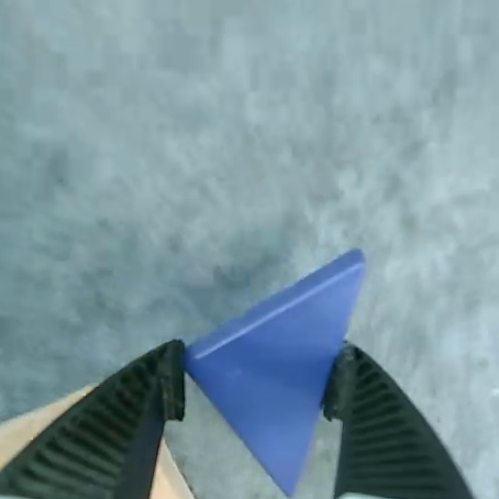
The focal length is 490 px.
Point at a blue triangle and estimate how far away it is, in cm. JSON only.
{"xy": [275, 356], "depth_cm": 11.7}
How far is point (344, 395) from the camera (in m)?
0.107
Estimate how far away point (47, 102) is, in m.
0.127
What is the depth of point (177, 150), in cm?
12.7
